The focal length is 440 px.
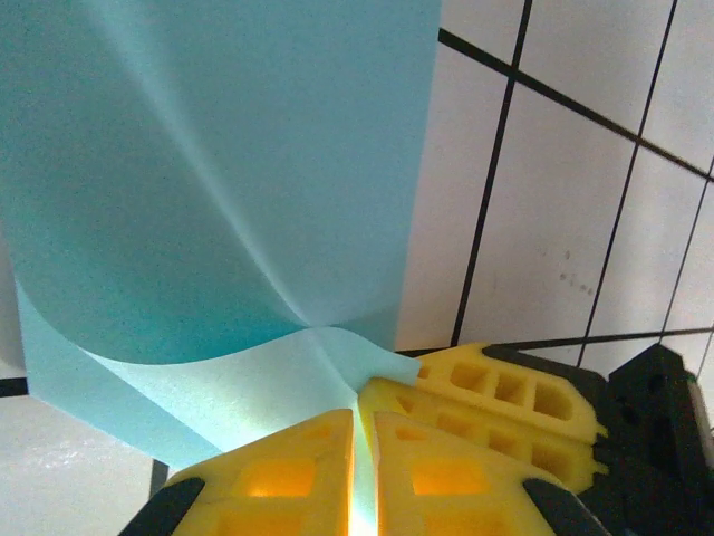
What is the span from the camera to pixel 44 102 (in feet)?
0.27

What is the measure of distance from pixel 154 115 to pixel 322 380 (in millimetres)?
83

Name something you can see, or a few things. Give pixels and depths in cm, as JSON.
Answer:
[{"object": "paper", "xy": [223, 168], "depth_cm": 10.2}]

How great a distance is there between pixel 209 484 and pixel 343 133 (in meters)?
0.09

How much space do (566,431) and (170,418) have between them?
10.3 centimetres

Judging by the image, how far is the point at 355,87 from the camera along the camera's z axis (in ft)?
0.38

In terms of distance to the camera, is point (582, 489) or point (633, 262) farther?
point (633, 262)

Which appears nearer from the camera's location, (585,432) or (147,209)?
(147,209)

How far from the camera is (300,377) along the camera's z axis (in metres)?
0.13

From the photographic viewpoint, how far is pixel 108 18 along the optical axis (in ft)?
0.27

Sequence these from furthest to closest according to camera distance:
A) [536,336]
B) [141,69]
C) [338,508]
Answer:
[536,336]
[141,69]
[338,508]

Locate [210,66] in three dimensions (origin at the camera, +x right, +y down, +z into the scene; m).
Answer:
(-0.032, -0.044, 0.095)

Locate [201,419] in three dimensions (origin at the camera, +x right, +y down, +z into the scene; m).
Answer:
(-0.039, 0.038, 0.112)

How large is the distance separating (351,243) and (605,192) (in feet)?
0.46

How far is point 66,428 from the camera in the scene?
0.314 ft

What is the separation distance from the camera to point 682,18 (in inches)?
8.06

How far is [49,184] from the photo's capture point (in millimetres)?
84

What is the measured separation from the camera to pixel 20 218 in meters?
0.08
